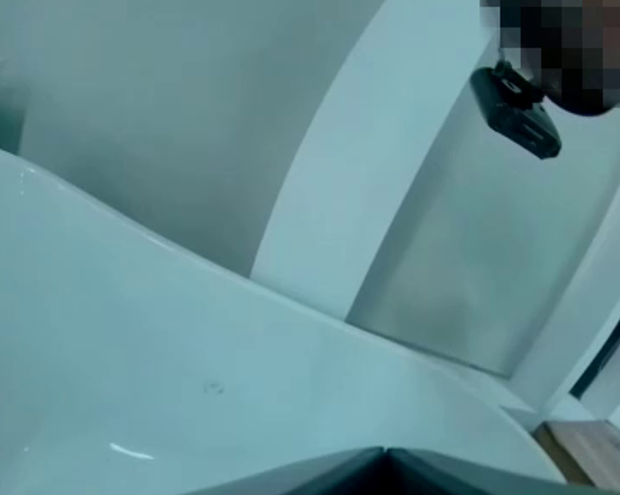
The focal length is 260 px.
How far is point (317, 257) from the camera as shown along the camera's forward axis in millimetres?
489

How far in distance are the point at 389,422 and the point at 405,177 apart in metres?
0.516

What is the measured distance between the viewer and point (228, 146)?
596mm

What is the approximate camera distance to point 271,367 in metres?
0.454

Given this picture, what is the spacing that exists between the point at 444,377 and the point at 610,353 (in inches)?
62.93

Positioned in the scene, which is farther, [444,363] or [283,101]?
[444,363]

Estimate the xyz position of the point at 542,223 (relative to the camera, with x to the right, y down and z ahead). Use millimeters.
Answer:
(729, -128, 642)

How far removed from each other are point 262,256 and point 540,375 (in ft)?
3.542

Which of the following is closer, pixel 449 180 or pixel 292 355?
pixel 292 355

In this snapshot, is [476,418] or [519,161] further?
[519,161]

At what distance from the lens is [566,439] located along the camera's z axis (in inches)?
10.25

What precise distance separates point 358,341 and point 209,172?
1.616 feet

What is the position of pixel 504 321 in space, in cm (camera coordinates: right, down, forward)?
(67.8, 22.9, 71.2)

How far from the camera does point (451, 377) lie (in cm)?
45.1

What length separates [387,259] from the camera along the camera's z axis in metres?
0.665

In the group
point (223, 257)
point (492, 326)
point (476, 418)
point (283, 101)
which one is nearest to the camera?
point (476, 418)

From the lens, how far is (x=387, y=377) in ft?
1.519

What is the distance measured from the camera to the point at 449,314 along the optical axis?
70.0 centimetres

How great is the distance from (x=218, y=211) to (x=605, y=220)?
1.332m

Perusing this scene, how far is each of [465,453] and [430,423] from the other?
0.331ft

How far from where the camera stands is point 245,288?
45.0 cm

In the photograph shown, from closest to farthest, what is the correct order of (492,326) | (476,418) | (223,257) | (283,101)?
1. (476,418)
2. (283,101)
3. (223,257)
4. (492,326)

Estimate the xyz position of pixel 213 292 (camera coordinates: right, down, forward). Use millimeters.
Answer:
(-168, 70, 446)
